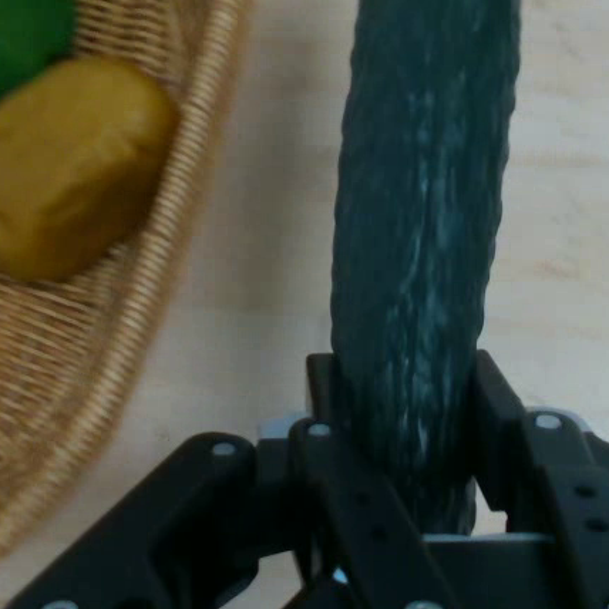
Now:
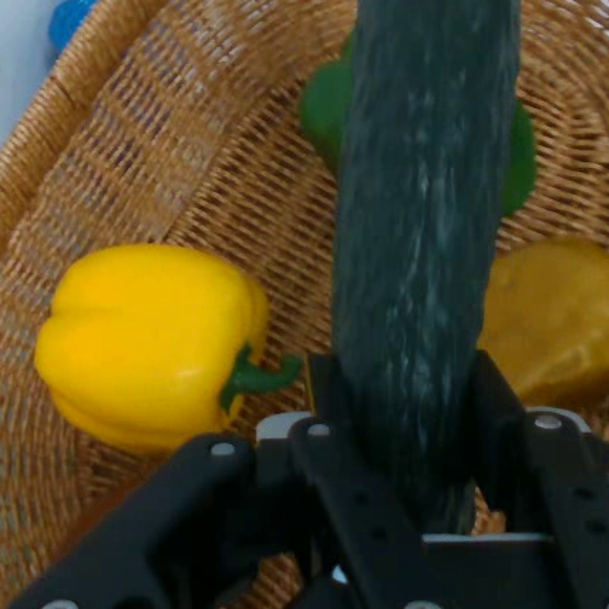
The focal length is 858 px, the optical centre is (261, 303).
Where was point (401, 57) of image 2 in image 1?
moved
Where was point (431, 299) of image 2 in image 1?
moved
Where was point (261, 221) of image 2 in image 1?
out of view
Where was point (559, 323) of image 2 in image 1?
[86, 129]
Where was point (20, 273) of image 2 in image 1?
out of view
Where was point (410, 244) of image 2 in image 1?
moved
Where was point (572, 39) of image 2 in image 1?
out of view
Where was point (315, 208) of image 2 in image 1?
out of view
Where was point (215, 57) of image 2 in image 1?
out of view
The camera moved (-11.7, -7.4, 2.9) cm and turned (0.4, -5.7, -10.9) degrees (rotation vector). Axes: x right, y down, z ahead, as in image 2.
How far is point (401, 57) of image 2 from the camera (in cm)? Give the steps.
Match in image 1: it moved, so can't triangulate
Depth by eye: about 16.1 cm
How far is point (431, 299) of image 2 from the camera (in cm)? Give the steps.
Match in image 1: it moved, so can't triangulate
Depth by eye: about 16.5 cm
